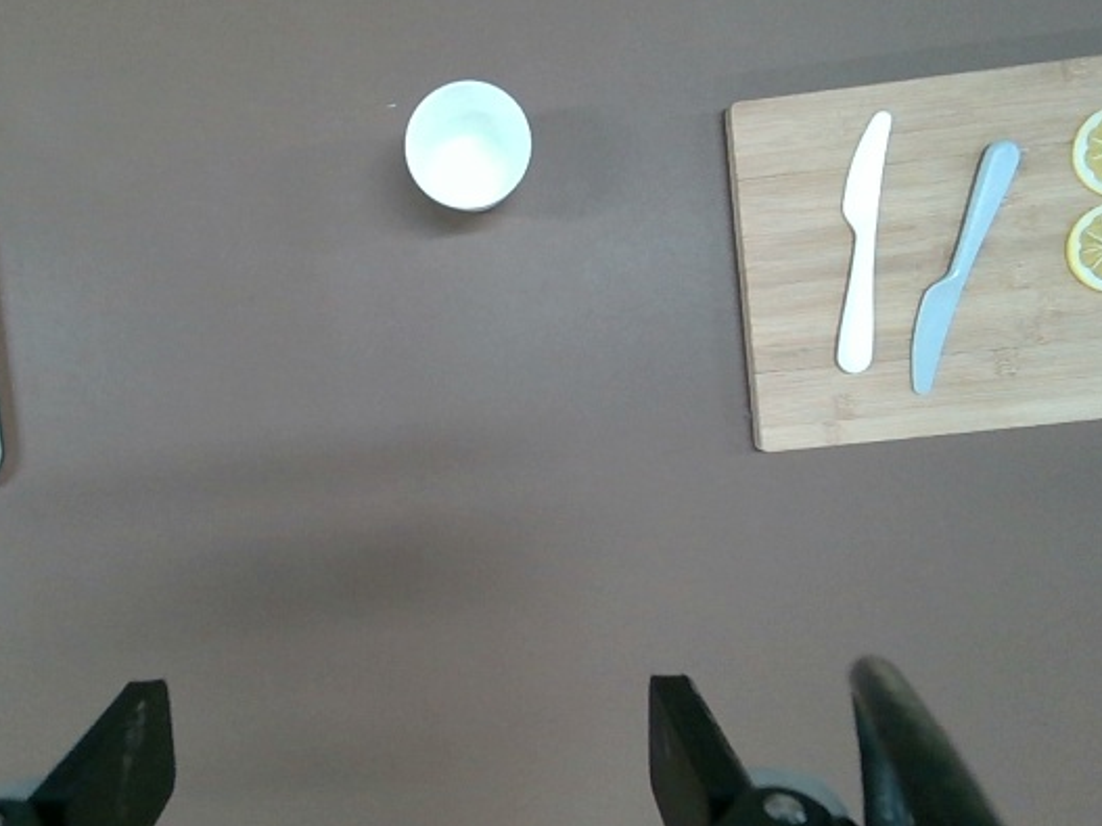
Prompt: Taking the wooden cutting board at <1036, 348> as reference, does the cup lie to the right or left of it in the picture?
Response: Left

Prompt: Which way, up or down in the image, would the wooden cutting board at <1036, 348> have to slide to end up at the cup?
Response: Up

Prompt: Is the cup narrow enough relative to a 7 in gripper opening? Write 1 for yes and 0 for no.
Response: 1

